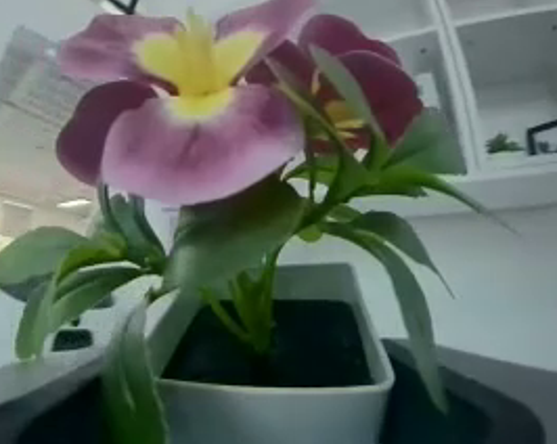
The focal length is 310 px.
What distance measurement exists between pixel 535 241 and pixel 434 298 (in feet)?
0.86

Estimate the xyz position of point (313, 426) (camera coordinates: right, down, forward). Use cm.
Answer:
(0.9, 5.2, 7.4)

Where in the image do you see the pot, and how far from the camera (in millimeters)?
(271, 398), 74 millimeters

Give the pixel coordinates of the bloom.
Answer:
[193,109]

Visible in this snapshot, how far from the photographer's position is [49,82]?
1.89 meters

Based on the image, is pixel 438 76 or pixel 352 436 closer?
pixel 352 436

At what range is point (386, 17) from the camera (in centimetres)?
82.7

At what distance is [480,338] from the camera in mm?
638

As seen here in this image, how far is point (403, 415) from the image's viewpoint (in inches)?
3.09

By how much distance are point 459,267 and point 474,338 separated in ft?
0.54

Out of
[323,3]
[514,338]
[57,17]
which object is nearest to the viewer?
[514,338]

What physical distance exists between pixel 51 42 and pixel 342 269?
7.125 feet

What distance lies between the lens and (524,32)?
0.49 metres

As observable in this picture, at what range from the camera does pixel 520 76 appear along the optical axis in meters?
0.62

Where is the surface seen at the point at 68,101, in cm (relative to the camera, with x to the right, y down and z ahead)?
(-174.1, -98.7, 217.4)

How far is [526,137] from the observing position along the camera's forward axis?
2.064 ft

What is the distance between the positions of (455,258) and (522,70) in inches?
18.62

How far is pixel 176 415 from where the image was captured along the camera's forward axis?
0.250 feet

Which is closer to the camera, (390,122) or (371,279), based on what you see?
(390,122)
